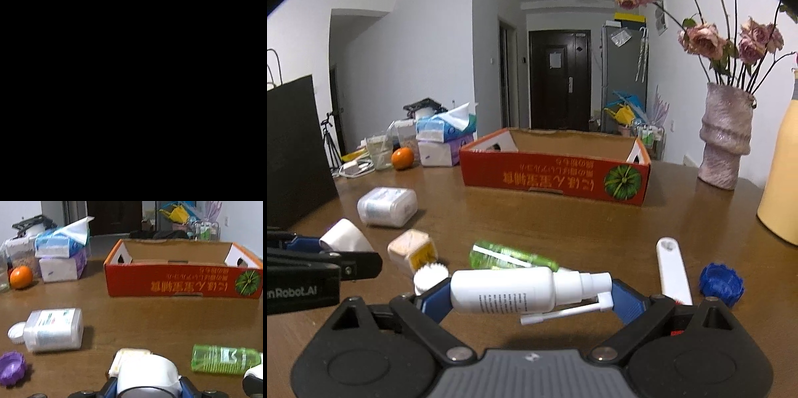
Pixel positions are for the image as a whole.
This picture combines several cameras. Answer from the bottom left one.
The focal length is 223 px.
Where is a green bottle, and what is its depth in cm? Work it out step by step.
Position in the image: (225, 359)
Opposite edges: (230, 375), (232, 347)
Apparent size = sqrt((232 - 230)^2 + (375 - 347)^2) = 28 px
Actual size: about 3.4 cm
Distance = focal length * actual size / apparent size = 223 * 3.4 / 28 = 27.1 cm
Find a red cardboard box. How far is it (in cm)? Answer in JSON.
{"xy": [185, 277], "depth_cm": 41.4}
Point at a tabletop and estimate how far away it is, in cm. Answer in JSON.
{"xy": [150, 319], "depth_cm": 37.4}
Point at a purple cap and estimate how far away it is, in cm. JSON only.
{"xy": [9, 368], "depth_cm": 25.9}
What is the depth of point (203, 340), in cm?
32.7
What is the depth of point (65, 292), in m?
0.470
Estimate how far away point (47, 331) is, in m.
0.284
